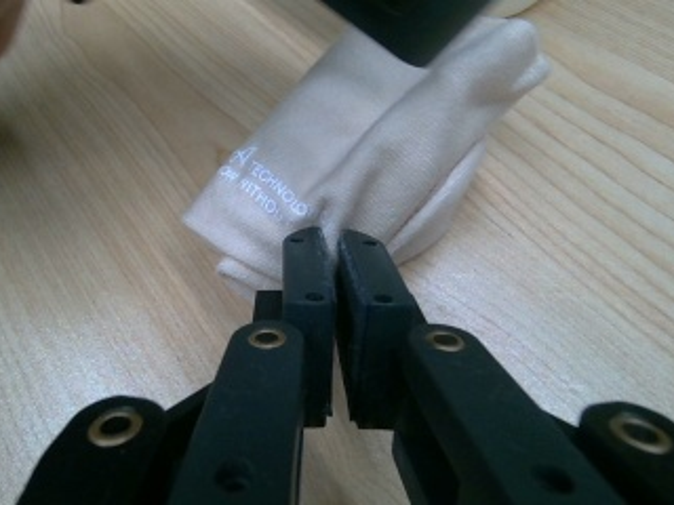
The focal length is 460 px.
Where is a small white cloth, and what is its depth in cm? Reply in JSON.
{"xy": [359, 158], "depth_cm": 9.0}
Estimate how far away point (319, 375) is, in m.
0.071
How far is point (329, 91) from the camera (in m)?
0.097
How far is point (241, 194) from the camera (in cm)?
9.9
